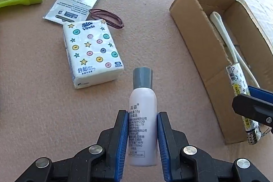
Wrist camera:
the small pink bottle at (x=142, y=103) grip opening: 1.9 centimeters.
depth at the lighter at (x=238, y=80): 15.0 centimeters.
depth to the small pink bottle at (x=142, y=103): 11.7 centimeters.
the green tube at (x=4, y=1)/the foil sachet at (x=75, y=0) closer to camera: The green tube.
